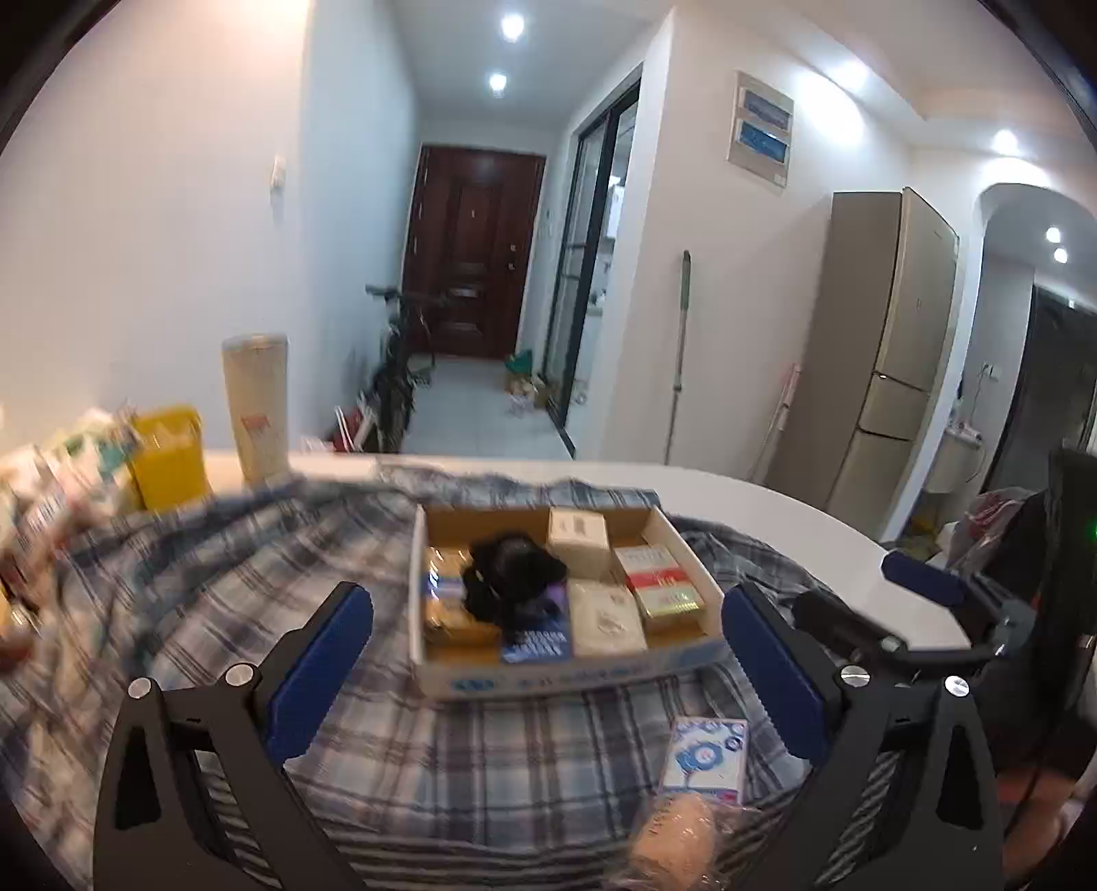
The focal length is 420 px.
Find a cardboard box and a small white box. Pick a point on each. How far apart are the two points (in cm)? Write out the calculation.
Cardboard box: pixel (443, 527), depth ≈ 38.5 cm
Small white box: pixel (576, 533), depth ≈ 36.1 cm
Offset in the image plane ≈ 12.3 cm
Depth offset = 38.5 - 36.1 = 2.4 cm
Straight-line distance = sqrt(offset in the image plane^2 + depth offset^2) = sqrt(12.3^2 + 2.4^2) = 12.5 cm
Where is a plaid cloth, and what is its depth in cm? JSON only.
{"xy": [527, 793], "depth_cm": 18.8}
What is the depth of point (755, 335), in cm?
162.1
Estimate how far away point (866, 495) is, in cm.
152.6
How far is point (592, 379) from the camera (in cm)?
187.6
